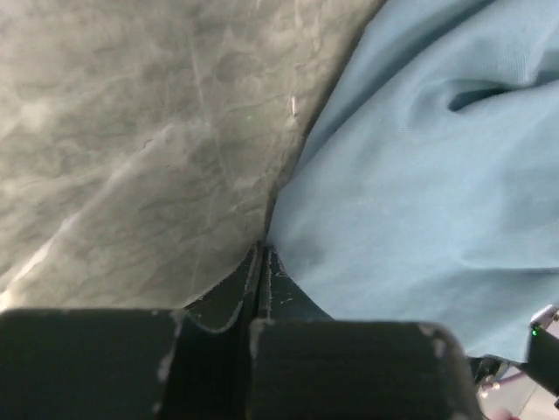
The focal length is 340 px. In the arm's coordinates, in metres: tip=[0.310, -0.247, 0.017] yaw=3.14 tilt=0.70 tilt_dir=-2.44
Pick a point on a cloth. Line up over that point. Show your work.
Cloth: pixel (416, 212)
Spot straight below the gripper: (260, 249)
Error right in the image: about 0.071 m
Error up in the image: about 0.010 m
Image right, in the arm's axes = (cos(yaw), sin(yaw)) = (cos(3.14), sin(3.14)) = (-1.000, 0.002)
Image up, in the arm's axes = (-sin(yaw), cos(yaw)) = (-0.002, -1.000)
Move = error right * image right + error up * image up = 0.071 * (-1.000, 0.002) + 0.010 * (-0.002, -1.000) = (-0.071, -0.010) m
New position = tip + move = (0.310, -0.247) + (-0.071, -0.010) = (0.239, -0.257) m
Distance to move = sqrt((-0.071)^2 + (-0.010)^2) = 0.072 m
Lined up to begin with (within 0.02 m)? 0.072 >= 0.02, so no
